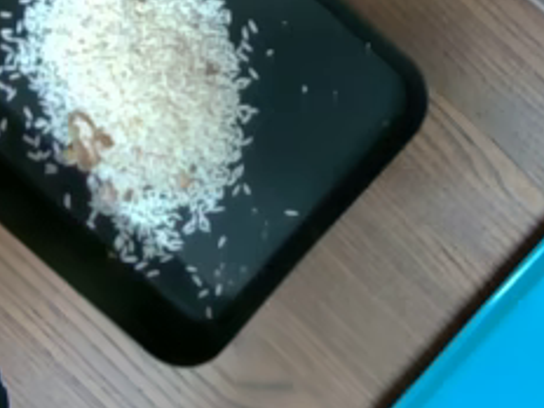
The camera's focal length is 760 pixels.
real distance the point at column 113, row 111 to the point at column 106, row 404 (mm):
157
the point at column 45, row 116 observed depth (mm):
407
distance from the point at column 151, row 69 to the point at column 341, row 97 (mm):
97
